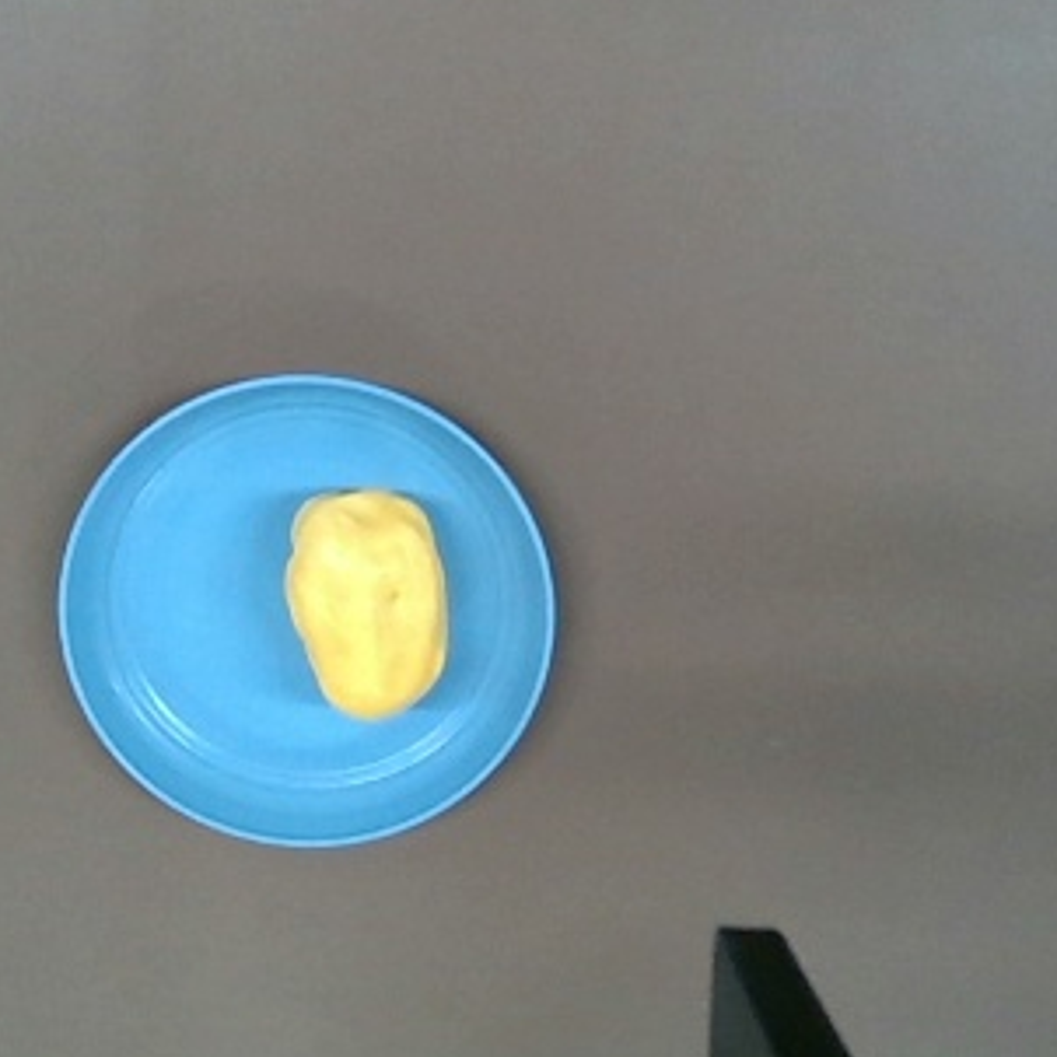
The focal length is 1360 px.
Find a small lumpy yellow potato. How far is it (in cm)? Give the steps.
Position in the image: (362, 582)
Edges: (367, 491), (367, 719)
Size in the image = 719 - 491 = 228 px
Physical size ~ 8.8 cm
Depth = focal length * physical size / size in the image = 1360 * 8.8 / 228 = 52.5 cm
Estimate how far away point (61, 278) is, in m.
0.54
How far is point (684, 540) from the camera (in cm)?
56.4
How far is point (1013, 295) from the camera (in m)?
0.54
